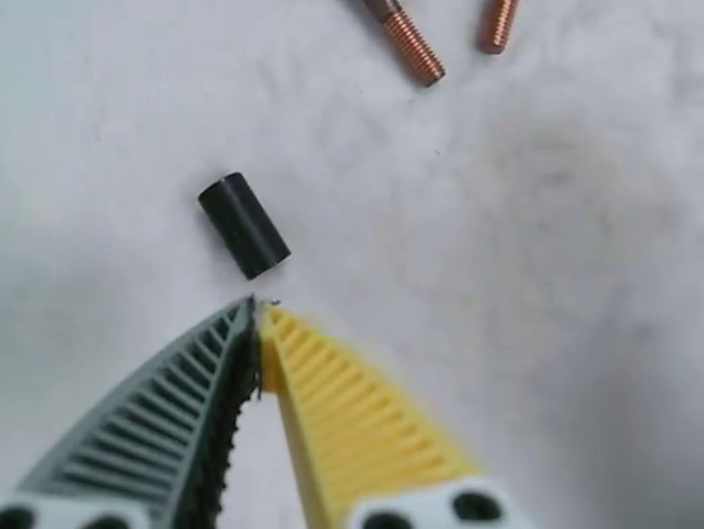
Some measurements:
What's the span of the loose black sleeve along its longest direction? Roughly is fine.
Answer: around 3cm
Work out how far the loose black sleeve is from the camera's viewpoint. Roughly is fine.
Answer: around 19cm
